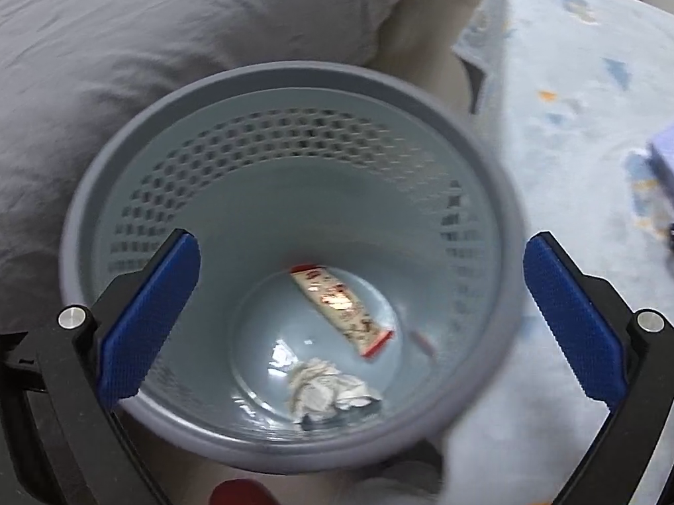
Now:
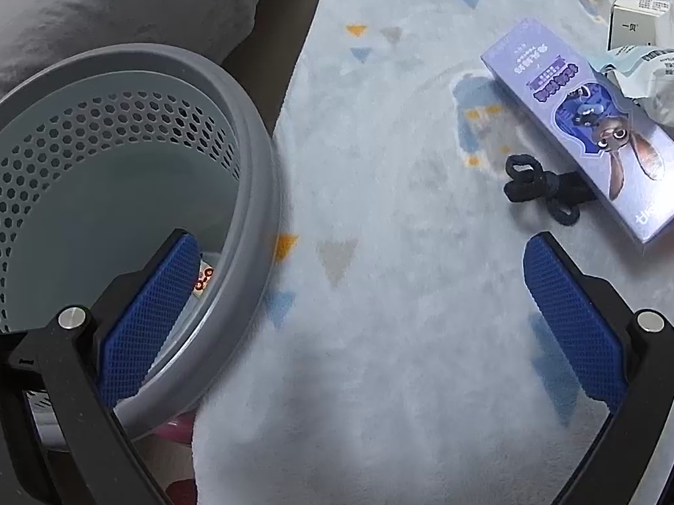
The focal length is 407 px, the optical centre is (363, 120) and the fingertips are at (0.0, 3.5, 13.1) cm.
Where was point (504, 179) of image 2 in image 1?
[665, 240]
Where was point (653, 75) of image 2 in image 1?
out of view
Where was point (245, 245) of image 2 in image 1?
[520, 277]
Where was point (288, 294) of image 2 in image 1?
[534, 317]
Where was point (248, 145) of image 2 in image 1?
[507, 189]
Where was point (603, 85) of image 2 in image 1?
out of view
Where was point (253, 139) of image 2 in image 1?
[508, 184]
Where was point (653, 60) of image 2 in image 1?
out of view
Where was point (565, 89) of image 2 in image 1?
out of view
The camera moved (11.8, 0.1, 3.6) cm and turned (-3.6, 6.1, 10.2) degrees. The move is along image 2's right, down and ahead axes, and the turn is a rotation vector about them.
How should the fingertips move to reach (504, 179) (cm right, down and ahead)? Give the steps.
Same point in image 1: (665, 240)
Lens distortion: too large to triangulate
Estimated depth ≈ 20.8 cm
Right of the camera ≈ 7.6 cm
Down from the camera ≈ 3.2 cm
Offset = (right, down, depth) - fingertips = (7.6, 3.2, 20.8) - (0.0, 3.5, 13.1) = (7.6, -0.3, 7.7) cm
Would closing now pinch that exact spot? no
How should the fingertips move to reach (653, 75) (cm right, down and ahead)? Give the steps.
Same point in image 1: out of view, so can't triangulate
Estimated depth ≈ 14.6 cm
Right of the camera ≈ 12.9 cm
Down from the camera ≈ -2.0 cm
Offset = (right, down, depth) - fingertips = (12.9, -2.0, 14.6) - (0.0, 3.5, 13.1) = (12.9, -5.5, 1.5) cm
Would closing now pinch that exact spot? no
